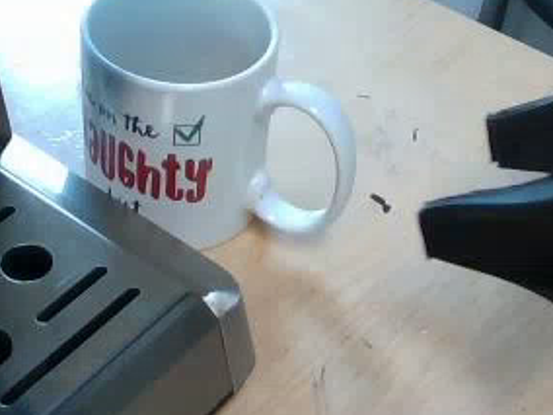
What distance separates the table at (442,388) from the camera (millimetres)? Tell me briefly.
Measured from the camera, the table at (442,388) is 478 mm away.
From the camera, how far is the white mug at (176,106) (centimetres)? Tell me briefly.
In this image, the depth of the white mug at (176,106) is roughly 45.6 cm.
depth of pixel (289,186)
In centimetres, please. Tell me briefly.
Pixel (289,186) lies at roughly 55.7 cm from the camera.
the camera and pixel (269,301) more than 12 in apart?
yes
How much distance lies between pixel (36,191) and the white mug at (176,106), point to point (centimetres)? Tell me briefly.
Pixel (36,191) and the white mug at (176,106) sit about 6.4 cm from each other.
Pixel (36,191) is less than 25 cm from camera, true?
no
